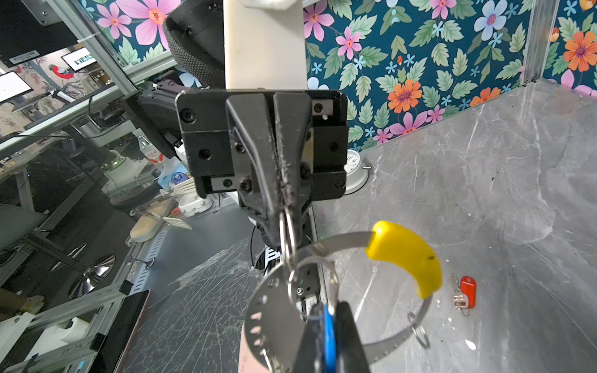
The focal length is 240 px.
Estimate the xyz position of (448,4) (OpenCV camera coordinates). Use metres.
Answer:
(0.373, -0.425, 0.547)

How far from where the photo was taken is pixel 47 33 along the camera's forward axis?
0.620m

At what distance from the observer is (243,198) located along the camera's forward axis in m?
0.144

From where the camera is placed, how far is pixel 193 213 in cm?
79.6

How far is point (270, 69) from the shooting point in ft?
0.494

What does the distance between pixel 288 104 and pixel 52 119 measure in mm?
825

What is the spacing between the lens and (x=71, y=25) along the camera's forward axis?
0.533m

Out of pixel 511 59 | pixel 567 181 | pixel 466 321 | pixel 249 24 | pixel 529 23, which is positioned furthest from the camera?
pixel 511 59

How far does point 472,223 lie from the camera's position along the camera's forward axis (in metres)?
0.420

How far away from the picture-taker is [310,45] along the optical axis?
595mm

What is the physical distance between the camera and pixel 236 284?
21.70 inches

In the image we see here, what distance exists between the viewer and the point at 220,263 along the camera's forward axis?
614mm

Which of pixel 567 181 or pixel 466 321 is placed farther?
pixel 567 181

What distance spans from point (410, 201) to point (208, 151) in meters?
0.467

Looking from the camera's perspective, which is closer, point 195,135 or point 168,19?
point 195,135

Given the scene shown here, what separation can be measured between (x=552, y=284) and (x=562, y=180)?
0.208 m

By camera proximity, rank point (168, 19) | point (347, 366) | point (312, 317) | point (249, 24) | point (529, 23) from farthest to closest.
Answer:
1. point (529, 23)
2. point (168, 19)
3. point (249, 24)
4. point (312, 317)
5. point (347, 366)

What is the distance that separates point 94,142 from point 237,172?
2.684ft

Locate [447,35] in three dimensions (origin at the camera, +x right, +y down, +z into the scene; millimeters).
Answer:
(396, -376, 587)

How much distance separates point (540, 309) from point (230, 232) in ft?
2.068

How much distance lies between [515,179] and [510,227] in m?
0.114

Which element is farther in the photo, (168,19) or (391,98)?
(391,98)

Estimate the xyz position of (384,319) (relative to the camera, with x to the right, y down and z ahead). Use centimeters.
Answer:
(14.0, 19.8, 38.4)
